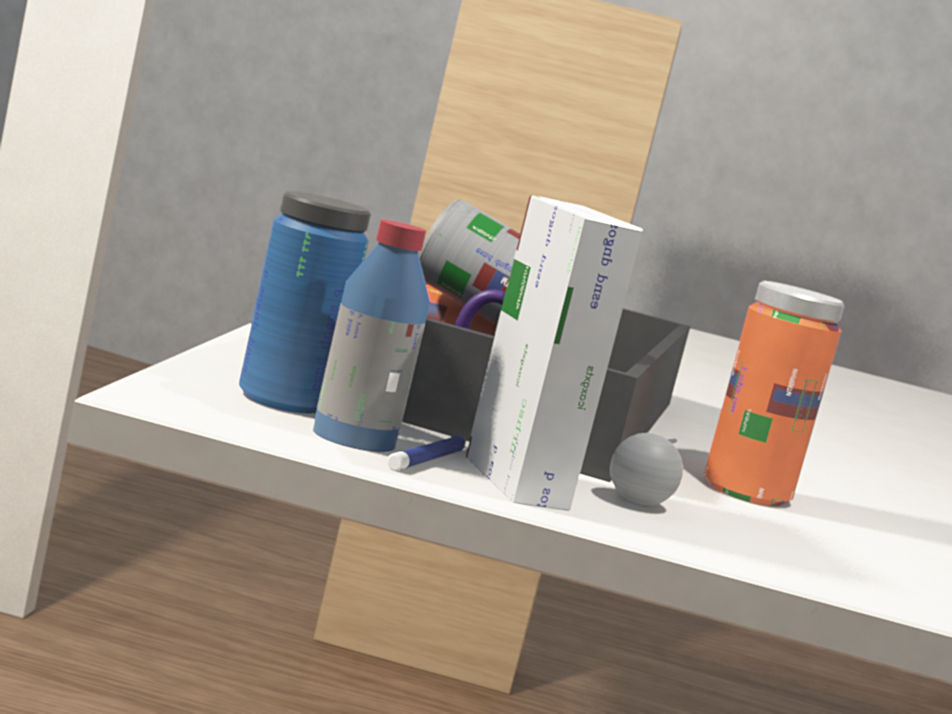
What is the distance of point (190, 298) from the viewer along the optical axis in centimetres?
423.3

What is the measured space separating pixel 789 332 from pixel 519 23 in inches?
55.69

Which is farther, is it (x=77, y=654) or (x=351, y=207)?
(x=77, y=654)

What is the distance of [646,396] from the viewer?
1.140 metres

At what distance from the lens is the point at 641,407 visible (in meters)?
1.119

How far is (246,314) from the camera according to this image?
13.749 ft

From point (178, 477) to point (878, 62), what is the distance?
191.9cm

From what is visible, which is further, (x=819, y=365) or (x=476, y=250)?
(x=476, y=250)

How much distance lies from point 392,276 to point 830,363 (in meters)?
0.334

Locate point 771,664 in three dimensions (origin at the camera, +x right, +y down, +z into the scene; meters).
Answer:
(0.584, 0.608, 3.013)

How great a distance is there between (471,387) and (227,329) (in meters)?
3.230

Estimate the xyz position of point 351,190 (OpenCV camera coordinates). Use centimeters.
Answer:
(-33.2, -44.6, 407.0)

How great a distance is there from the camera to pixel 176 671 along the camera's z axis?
7.575ft

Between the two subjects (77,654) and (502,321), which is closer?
(502,321)

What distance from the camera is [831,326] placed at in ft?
3.506

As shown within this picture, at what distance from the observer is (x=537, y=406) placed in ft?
3.008

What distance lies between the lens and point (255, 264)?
416.9 centimetres

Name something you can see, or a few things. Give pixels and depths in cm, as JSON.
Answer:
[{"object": "box", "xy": [551, 350], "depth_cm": 91.1}, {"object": "ball", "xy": [646, 469], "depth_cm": 97.4}]
